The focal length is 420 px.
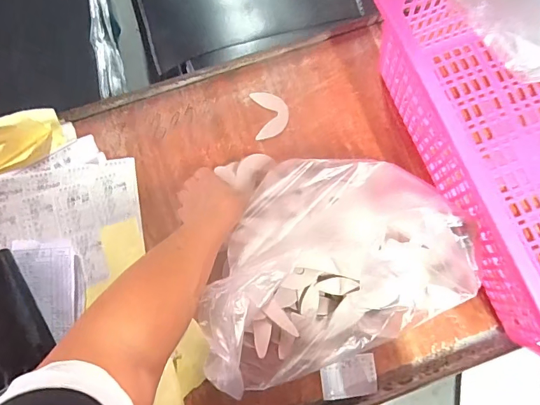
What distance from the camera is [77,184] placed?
1.822ft

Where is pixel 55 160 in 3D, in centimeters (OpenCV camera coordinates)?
(-29.3, -5.7, 56.4)

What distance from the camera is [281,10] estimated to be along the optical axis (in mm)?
1113

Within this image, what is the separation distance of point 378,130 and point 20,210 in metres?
0.499

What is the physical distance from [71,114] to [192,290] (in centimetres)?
37.2

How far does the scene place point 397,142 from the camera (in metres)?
0.590

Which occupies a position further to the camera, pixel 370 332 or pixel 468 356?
pixel 468 356

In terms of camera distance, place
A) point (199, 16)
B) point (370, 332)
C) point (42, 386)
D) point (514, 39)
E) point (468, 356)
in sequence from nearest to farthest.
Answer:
point (42, 386)
point (514, 39)
point (370, 332)
point (468, 356)
point (199, 16)

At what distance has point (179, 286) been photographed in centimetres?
34.3

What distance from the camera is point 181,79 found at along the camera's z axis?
0.612 meters

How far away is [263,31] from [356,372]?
2.966 ft

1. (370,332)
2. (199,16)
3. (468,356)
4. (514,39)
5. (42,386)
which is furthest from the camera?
(199,16)

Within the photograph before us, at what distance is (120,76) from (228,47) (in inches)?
12.01

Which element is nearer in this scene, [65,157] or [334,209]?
[334,209]

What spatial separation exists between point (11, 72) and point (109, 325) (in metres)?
1.083

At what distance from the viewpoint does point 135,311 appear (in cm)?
30.3

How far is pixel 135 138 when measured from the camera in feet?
1.938

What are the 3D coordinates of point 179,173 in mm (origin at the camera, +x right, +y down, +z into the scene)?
(-127, -41, 587)

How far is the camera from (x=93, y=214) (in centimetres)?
55.3

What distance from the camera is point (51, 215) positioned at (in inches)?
21.55

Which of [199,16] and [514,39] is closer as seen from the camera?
[514,39]

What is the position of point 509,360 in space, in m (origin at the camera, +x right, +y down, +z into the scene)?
(0.659, 0.434, 1.172)

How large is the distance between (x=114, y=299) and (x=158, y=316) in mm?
35
